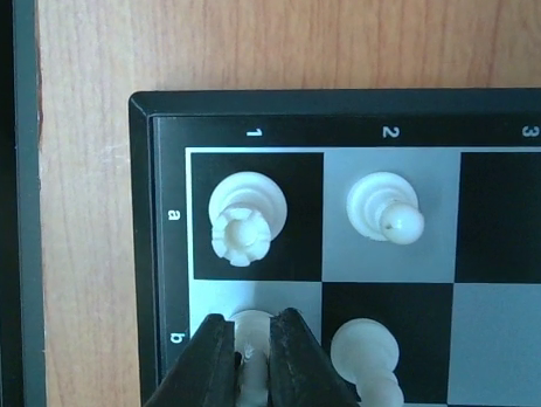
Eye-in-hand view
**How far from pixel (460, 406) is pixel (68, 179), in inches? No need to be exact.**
5

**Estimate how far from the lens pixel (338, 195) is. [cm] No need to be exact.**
11

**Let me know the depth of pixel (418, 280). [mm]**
113

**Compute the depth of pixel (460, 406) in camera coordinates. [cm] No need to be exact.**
12

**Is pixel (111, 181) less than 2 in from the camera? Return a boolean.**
false

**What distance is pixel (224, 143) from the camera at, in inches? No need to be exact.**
4

